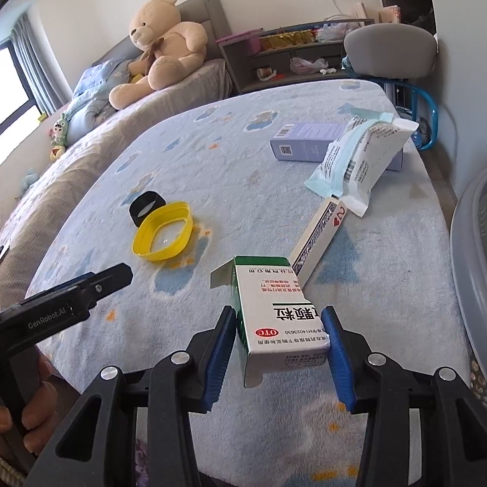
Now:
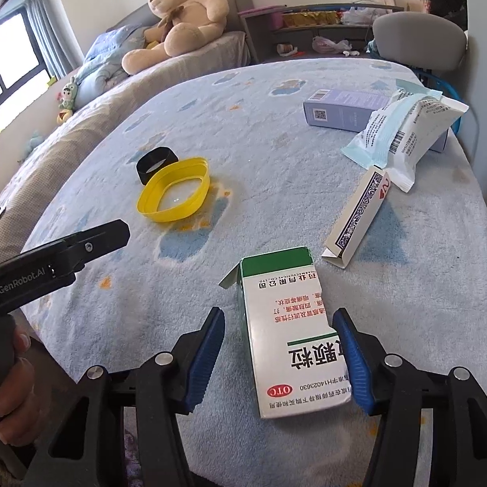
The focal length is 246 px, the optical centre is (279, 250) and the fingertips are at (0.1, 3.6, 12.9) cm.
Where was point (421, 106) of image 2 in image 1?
[370, 133]
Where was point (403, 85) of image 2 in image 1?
[357, 113]
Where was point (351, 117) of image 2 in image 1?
[313, 149]
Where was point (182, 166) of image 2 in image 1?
[169, 210]
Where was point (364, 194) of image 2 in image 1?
[318, 223]
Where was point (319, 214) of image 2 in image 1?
[283, 246]
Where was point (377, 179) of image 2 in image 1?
[332, 209]
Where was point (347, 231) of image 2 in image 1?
[301, 259]
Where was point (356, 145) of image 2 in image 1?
[317, 177]
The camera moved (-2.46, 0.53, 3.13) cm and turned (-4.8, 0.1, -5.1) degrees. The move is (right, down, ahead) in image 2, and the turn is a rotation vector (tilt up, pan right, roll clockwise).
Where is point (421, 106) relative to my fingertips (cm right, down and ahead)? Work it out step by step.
Match in image 1: (370, 133)
Lens distortion: too large to triangulate
Depth: about 14.8 cm
Right of the camera: about 11.5 cm
Down from the camera: about -11.7 cm
From the fingertips = (right, down, depth) - fingertips = (11.5, -11.7, 14.8) - (0.1, 3.6, 12.9) = (11.4, -15.3, 1.9) cm
Between the fingers? no
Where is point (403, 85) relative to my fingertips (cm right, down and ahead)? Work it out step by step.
Match in image 1: (357, 113)
Lens distortion: too large to triangulate
Depth: about 17.1 cm
Right of the camera: about 11.8 cm
Down from the camera: about -15.6 cm
From the fingertips = (right, down, depth) - fingertips = (11.8, -15.6, 17.1) - (0.1, 3.6, 12.9) = (11.7, -19.2, 4.2) cm
Between the fingers? no
